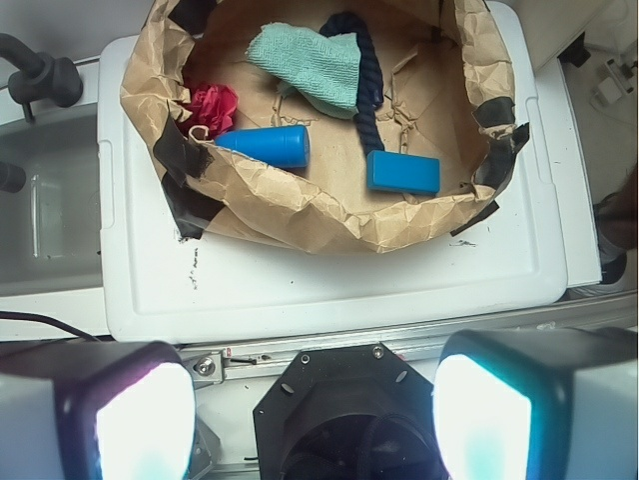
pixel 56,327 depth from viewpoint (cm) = 31.3
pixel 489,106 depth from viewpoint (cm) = 19.9
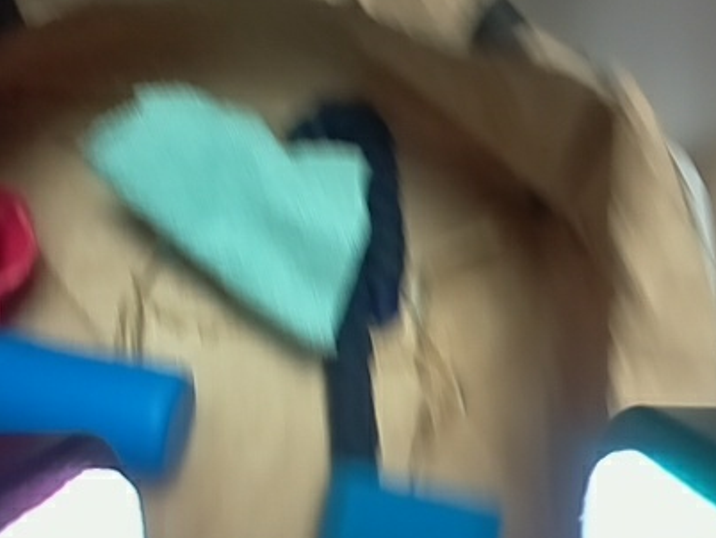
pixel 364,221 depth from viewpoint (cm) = 22.4
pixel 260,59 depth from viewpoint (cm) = 24.6
